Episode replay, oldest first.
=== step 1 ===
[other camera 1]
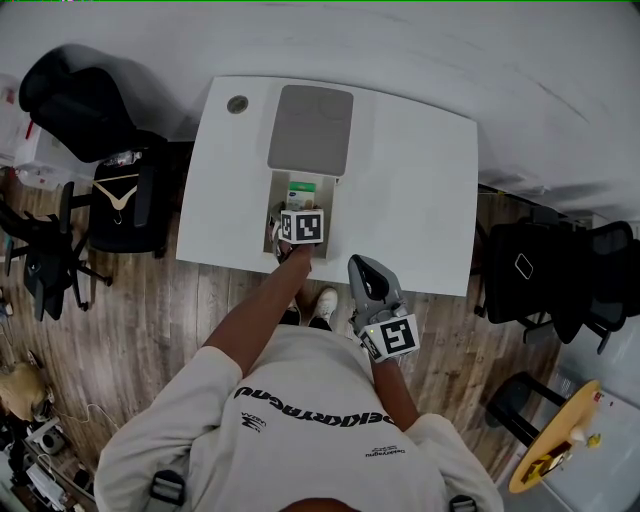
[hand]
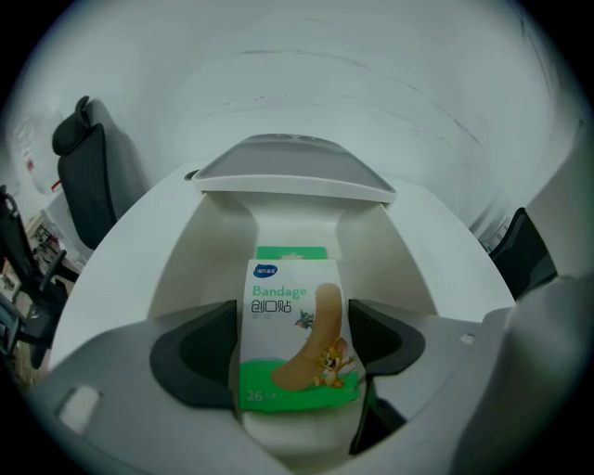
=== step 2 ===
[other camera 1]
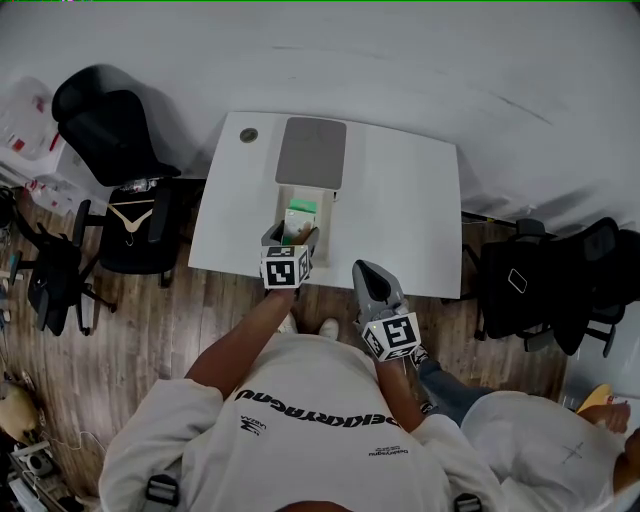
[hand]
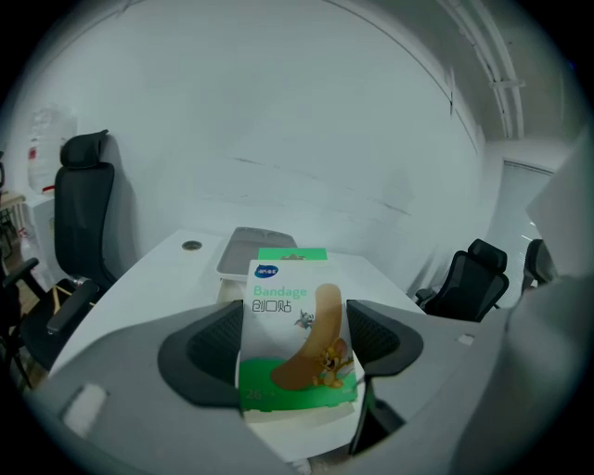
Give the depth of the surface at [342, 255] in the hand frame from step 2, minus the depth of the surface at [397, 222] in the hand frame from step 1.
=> 16.8 inches.
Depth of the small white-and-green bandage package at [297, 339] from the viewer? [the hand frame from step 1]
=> 3.2 inches.
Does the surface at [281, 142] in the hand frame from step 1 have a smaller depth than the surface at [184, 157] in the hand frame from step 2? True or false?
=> True.
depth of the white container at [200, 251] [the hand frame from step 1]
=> 4.0 inches.
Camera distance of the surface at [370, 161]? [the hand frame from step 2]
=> 22.0 inches.
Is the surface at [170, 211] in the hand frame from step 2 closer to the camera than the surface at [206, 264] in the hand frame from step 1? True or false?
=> False.
